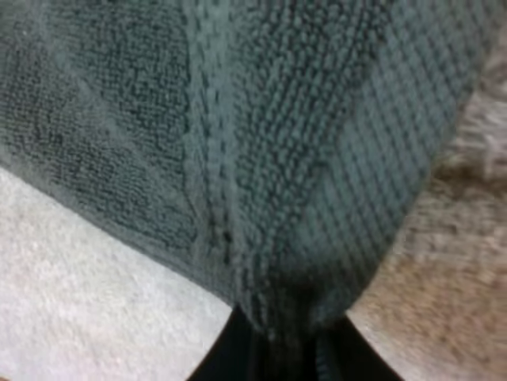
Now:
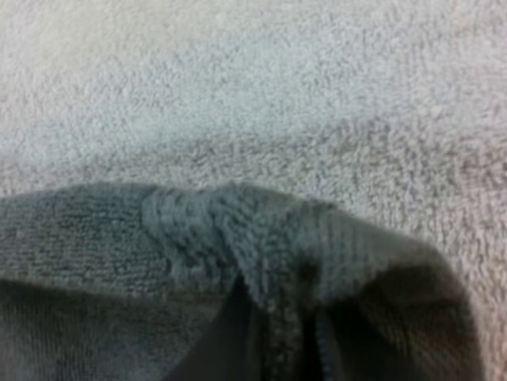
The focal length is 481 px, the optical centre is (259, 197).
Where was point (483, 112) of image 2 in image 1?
out of view
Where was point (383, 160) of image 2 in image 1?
out of view
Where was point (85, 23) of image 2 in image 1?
out of view
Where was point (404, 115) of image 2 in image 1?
out of view
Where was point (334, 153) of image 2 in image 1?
out of view
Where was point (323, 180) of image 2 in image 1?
out of view
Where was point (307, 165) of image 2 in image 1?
out of view
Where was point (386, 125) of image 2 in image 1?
out of view
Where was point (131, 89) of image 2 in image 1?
out of view
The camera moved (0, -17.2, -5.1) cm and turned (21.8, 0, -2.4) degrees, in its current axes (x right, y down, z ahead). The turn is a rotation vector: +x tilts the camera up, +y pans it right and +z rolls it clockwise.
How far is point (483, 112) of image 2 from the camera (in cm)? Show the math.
Same point in image 1: out of view, so can't triangulate
Depth by eye: about 13.8 cm
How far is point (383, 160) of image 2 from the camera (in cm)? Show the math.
Same point in image 1: out of view, so can't triangulate
Depth by eye: about 15.2 cm
